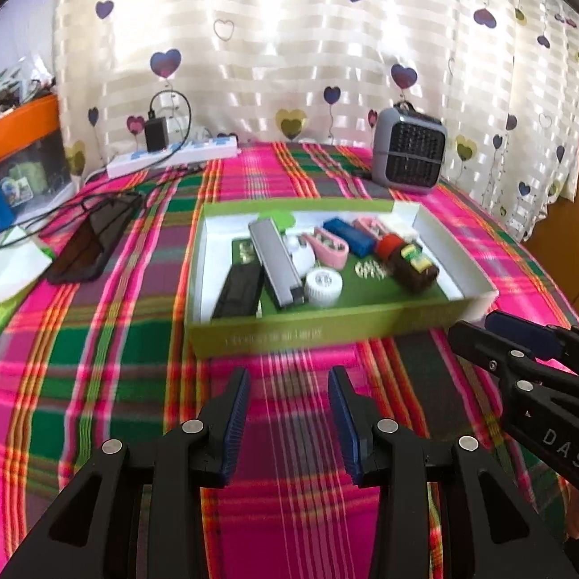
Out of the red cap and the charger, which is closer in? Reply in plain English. That's the red cap.
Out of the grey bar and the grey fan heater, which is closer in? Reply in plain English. That's the grey bar.
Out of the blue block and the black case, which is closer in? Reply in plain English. That's the black case.
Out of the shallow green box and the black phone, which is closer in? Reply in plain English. That's the shallow green box.
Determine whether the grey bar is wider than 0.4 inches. yes
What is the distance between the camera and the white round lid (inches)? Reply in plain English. 7.5 inches.
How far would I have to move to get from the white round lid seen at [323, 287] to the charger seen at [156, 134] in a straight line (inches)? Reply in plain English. 17.3 inches or so.
